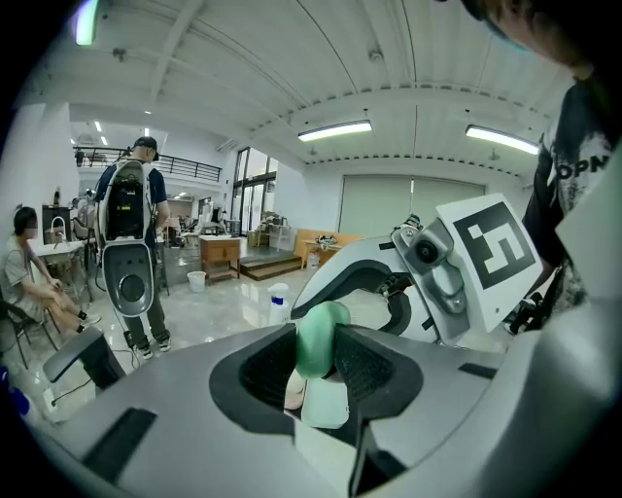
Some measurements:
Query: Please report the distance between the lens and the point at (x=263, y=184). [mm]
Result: It's about 5280 mm away.
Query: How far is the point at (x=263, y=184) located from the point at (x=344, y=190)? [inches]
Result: My estimate is 131.5 in.
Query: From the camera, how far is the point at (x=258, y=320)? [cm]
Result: That's 154.8 cm.
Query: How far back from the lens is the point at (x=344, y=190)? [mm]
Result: Approximately 3691 mm.
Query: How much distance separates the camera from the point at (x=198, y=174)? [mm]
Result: About 5521 mm from the camera.
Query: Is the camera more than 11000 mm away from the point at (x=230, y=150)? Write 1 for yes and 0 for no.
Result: 0
